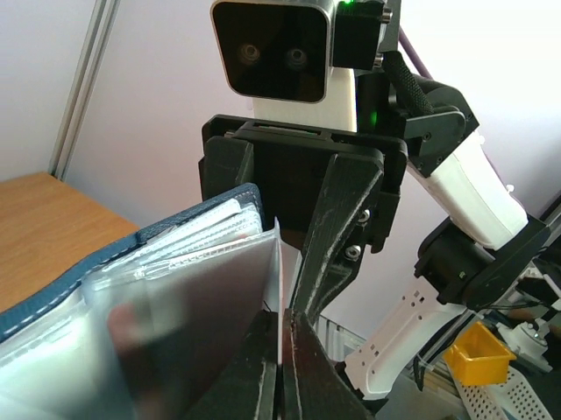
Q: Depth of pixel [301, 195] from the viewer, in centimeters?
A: 16 centimeters
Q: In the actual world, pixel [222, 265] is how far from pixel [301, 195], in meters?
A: 0.07 meters
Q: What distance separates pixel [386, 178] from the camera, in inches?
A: 7 inches
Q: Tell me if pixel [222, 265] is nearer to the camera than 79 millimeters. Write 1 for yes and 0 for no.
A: 0
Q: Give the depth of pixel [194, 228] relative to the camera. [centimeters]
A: 10 centimeters
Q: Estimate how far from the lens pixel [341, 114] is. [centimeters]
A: 16 centimeters
